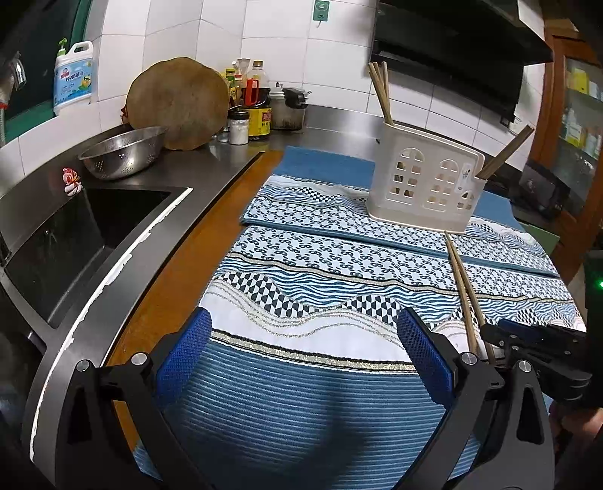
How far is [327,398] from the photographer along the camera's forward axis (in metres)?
0.143

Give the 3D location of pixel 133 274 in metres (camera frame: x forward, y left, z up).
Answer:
(0.224, 0.206, -0.037)

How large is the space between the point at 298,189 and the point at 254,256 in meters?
0.181

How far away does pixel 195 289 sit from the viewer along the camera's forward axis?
21.2 cm

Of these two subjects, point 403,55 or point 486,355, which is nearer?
point 486,355

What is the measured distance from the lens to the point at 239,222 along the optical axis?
30.9cm

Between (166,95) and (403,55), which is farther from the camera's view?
(403,55)

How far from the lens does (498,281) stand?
258 millimetres

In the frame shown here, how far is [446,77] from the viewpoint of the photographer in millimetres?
752

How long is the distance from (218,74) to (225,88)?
0.162 ft

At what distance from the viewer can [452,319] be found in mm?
204

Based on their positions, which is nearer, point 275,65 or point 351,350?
point 351,350

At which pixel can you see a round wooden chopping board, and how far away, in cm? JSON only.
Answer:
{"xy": [176, 103], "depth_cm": 51.7}

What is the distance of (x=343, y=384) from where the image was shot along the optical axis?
0.501ft

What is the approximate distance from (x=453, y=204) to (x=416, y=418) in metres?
0.308

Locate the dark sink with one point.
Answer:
(75, 234)

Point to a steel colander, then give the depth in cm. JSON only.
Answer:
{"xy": [123, 150], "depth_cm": 38.6}

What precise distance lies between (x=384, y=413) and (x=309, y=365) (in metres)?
0.072

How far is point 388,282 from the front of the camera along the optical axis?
241 mm

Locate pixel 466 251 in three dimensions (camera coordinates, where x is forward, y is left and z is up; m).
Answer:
(0.301, -0.256, -0.012)
